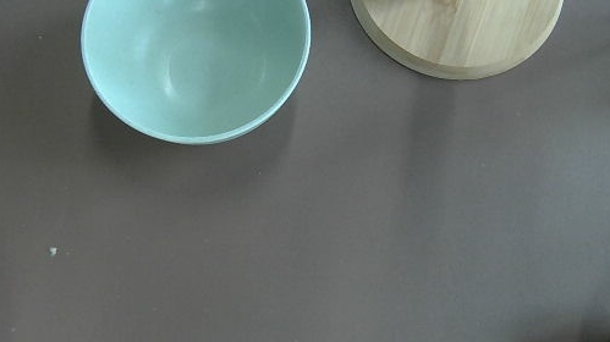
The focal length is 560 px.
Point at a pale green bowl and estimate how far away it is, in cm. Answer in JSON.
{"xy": [196, 34], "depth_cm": 38.1}
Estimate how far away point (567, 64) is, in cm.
38.8
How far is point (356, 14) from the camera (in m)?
0.39
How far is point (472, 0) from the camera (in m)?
0.38
